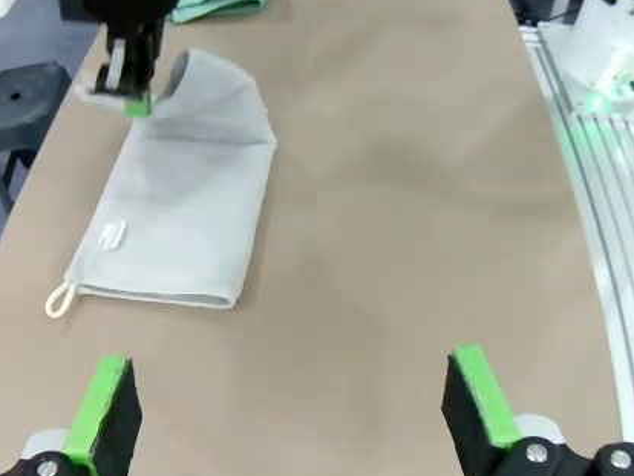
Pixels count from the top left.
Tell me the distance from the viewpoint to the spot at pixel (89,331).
approx. 46.6 cm
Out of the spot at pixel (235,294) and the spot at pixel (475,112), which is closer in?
the spot at pixel (235,294)
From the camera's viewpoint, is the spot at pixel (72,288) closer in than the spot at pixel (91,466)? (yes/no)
no
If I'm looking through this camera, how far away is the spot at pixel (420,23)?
approx. 71.6 cm
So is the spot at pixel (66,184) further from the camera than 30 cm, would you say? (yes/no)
yes
